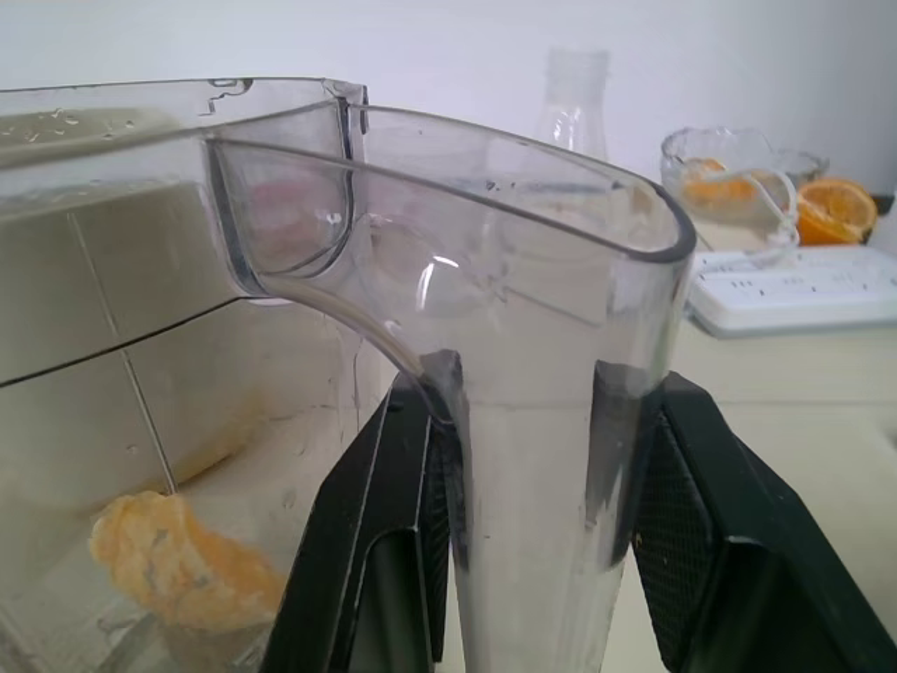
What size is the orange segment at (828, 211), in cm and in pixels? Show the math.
Real size ≈ 6.9 cm
Opposite edges: (798, 211), (876, 211)
Size in pixels = 876 − 798 = 78 px
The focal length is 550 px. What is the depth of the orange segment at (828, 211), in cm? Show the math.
Depth = focal length × real size / size in pixels = 550 × 6.9 / 78 = 48.7 cm
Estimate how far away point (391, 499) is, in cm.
6.3
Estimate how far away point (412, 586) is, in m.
0.064
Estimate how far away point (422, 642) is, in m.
0.067
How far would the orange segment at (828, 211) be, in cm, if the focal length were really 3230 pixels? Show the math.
Depth = focal length × real size / size in pixels = 3230 × 6.9 / 78 = 285.7 cm
